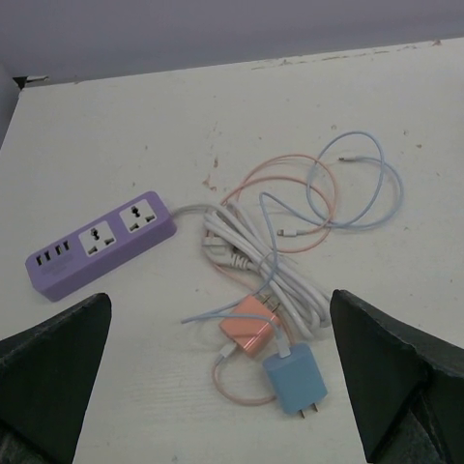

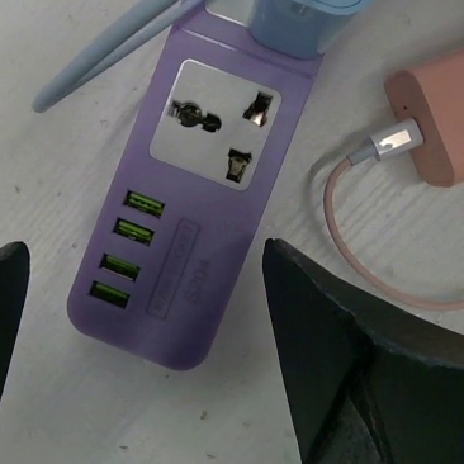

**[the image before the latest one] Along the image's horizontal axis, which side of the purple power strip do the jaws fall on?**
Right.

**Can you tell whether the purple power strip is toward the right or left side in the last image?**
Left.

